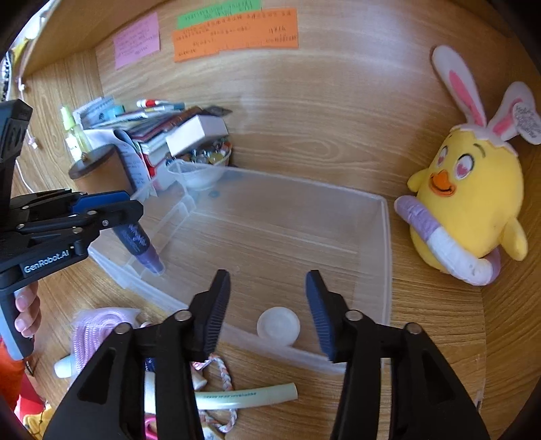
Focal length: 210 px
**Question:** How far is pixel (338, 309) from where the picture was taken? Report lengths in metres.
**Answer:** About 0.080 meters

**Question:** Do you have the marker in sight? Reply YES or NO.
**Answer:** YES

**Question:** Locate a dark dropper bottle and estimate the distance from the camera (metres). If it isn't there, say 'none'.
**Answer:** none

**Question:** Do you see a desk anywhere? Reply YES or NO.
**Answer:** YES

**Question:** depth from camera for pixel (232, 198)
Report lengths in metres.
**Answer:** About 0.261 meters

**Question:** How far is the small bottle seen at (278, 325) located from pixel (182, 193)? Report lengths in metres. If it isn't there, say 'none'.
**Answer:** About 0.230 meters

